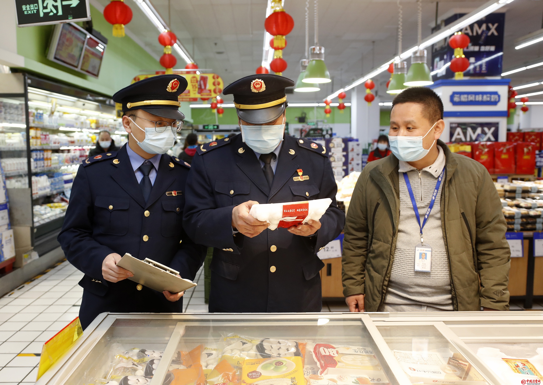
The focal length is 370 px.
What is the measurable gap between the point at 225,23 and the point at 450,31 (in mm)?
5887

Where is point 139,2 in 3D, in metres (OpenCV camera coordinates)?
(-2.17, -3.12, 6.14)

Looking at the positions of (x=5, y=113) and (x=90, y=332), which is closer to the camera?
(x=90, y=332)

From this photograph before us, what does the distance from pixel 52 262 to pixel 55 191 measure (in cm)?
134

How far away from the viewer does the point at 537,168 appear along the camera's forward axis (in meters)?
12.4

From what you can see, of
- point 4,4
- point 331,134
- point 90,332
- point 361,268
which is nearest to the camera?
point 90,332

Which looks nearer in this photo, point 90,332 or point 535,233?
point 90,332

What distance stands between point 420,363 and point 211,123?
25429 millimetres

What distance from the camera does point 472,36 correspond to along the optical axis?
28.5 ft

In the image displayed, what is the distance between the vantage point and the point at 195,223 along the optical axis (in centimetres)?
167

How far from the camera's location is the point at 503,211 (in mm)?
4008

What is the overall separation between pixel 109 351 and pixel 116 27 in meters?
3.59

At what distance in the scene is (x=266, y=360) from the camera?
1.33 meters

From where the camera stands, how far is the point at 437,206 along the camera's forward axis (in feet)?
6.22

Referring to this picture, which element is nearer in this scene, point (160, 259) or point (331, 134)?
point (160, 259)

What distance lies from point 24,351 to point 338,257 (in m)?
3.21

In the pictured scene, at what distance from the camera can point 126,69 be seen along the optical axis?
10773mm

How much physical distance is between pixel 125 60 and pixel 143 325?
1081 cm

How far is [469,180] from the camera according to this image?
1.88m

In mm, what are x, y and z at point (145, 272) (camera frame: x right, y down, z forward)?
(-463, 295, 1373)

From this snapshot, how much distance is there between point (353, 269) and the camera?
6.89 ft

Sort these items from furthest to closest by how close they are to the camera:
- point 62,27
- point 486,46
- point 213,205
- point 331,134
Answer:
point 331,134
point 486,46
point 62,27
point 213,205

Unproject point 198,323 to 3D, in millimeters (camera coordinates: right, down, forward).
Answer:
(-289, 520, 1478)
